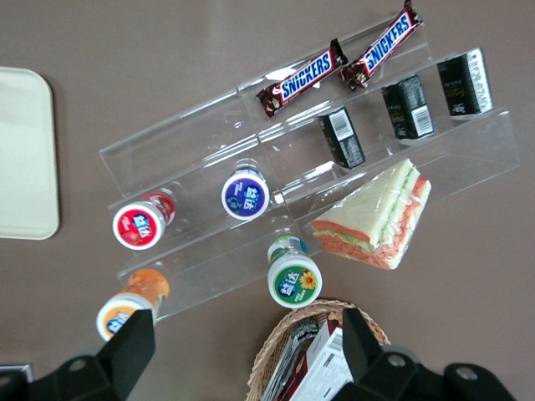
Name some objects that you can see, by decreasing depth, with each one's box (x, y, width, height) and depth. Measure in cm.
- wicker basket: [246, 299, 144, 102]; 56.5 cm
- white tray: [0, 67, 59, 173]; 52.1 cm
- chocolate bar: [257, 39, 91, 78]; 46.7 cm
- chocolate bar: [339, 0, 84, 91]; 46.7 cm
- clear plastic tray: [101, 29, 418, 289]; 40.6 cm
- small black box: [318, 107, 47, 62]; 38.9 cm
- small black box: [437, 48, 55, 68]; 38.8 cm
- small black box: [381, 75, 53, 65]; 38.3 cm
- wrapped sandwich: [312, 159, 119, 111]; 30.1 cm

